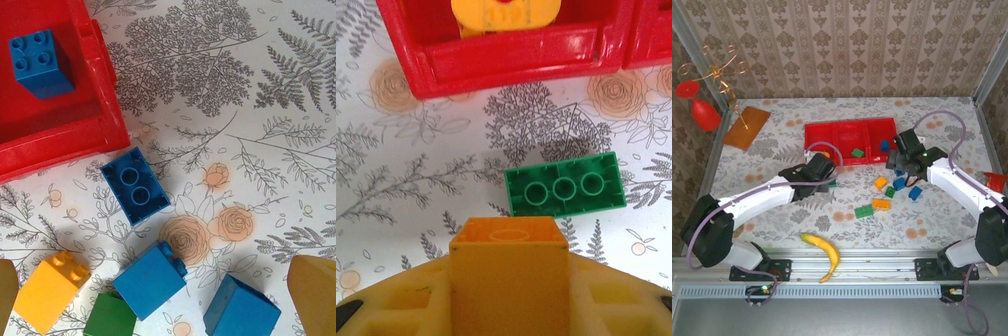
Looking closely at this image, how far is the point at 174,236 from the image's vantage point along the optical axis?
21.2 centimetres

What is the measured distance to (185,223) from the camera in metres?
0.213

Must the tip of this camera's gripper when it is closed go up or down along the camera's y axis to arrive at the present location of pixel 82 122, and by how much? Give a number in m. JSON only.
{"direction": "up", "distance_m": 0.065}

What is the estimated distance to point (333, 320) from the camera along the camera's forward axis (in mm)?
76

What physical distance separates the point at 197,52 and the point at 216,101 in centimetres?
4.6

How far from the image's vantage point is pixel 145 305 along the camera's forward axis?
176 mm

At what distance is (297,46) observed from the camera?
9.08 inches

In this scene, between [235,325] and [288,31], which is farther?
[288,31]

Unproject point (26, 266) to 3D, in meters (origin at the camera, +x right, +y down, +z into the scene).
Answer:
(-0.112, 0.078, 0.207)

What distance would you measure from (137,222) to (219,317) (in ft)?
0.265

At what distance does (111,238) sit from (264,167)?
0.132m

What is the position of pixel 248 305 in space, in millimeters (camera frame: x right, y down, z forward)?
(51, 88, 176)

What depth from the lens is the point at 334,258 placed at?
0.693 feet

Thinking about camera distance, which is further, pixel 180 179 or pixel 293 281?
pixel 180 179

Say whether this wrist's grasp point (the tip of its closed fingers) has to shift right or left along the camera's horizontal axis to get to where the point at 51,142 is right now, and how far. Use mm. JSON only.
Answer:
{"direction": "left", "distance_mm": 73}

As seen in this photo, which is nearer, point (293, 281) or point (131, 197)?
point (293, 281)

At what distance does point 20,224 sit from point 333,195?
9.70 inches

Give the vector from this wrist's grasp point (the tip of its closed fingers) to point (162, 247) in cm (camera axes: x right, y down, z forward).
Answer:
(0.1, 1.8, 9.2)

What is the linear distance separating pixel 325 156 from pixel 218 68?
11.0cm

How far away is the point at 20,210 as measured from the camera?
21.2 centimetres

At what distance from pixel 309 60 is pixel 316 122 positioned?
0.174ft

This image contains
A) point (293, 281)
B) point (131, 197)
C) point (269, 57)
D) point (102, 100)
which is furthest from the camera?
point (269, 57)

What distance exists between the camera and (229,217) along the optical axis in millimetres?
214

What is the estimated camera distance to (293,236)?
8.38 inches

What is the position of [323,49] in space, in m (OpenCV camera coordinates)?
(0.127, -0.097, 0.230)

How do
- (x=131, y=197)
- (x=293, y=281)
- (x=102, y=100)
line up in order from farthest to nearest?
(x=131, y=197)
(x=102, y=100)
(x=293, y=281)

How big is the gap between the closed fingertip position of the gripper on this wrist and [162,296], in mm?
96
